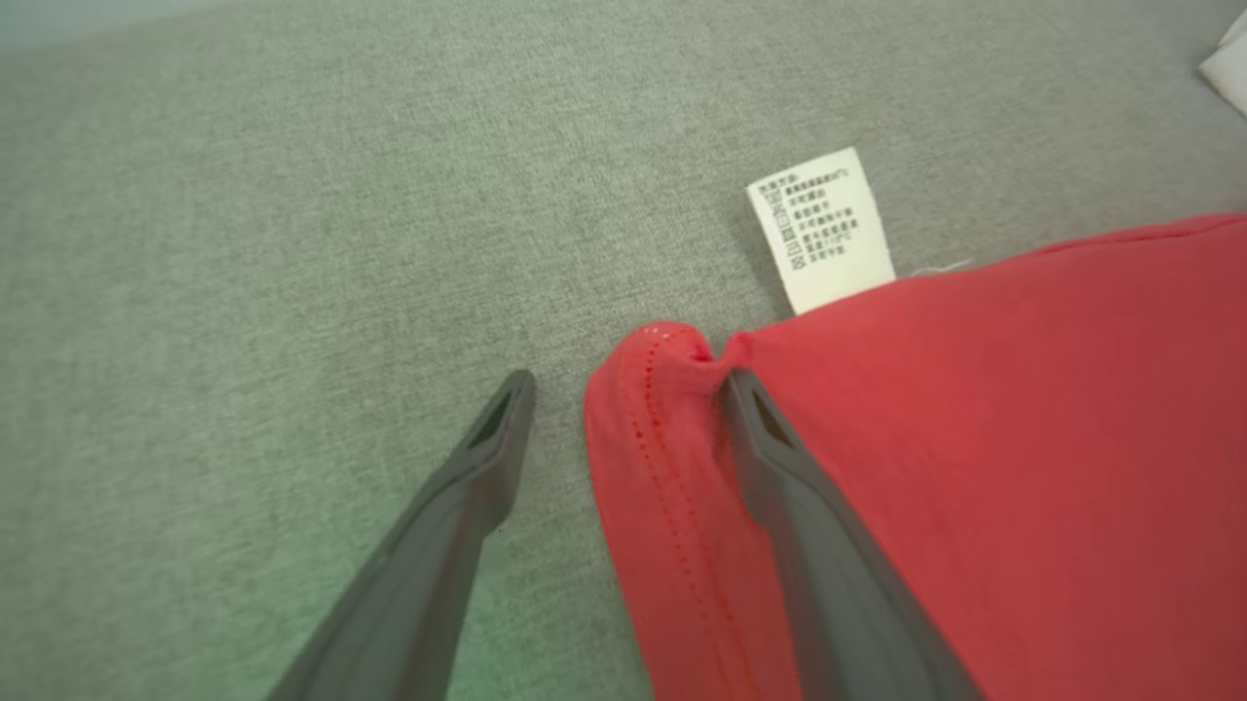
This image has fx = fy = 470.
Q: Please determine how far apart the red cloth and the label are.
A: approx. 56 millimetres
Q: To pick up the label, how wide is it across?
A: approx. 28 millimetres
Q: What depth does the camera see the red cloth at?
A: approx. 99 millimetres
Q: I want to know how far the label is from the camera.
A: approx. 106 millimetres
